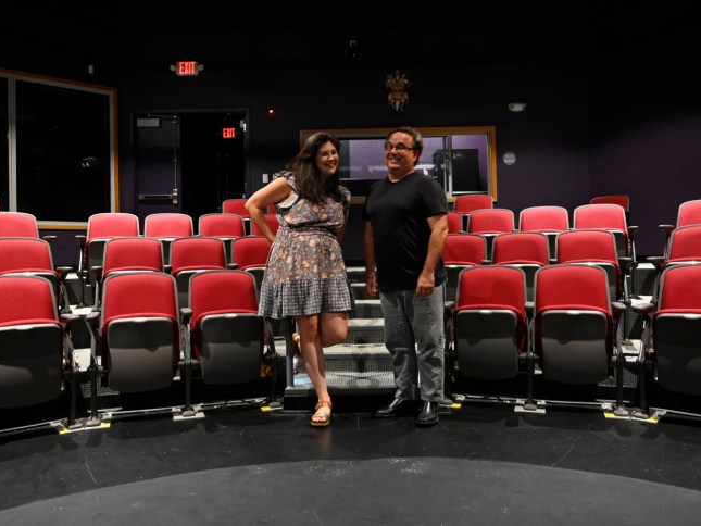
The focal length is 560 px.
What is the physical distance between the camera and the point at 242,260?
11.8ft

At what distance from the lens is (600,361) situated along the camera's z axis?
2477mm

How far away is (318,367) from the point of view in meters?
2.41

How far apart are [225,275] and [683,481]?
210 cm

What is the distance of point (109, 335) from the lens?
248 centimetres

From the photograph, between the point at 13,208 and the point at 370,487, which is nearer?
the point at 370,487

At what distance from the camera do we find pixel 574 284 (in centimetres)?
270

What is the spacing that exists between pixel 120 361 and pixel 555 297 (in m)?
2.06

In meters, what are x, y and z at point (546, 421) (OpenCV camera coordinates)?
(0.86, 0.69, 2.45)

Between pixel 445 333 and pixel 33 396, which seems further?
pixel 445 333

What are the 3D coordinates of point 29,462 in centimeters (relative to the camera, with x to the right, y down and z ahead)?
(-117, 73, 205)

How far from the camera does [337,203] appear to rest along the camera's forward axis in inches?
92.2

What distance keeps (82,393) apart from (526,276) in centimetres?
248

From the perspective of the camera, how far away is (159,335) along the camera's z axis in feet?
8.30

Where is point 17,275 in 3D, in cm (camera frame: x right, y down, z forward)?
(-150, 6, 253)

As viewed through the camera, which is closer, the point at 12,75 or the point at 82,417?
the point at 82,417

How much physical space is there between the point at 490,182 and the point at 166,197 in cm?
357

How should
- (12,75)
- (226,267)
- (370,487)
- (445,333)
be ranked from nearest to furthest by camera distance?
(370,487)
(445,333)
(226,267)
(12,75)

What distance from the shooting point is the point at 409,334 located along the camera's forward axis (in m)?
2.43

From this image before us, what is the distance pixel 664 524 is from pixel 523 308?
1.50 m

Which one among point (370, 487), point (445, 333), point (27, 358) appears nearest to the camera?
point (370, 487)

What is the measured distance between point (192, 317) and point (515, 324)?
1.55 m

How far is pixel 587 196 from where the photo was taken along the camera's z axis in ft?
20.1
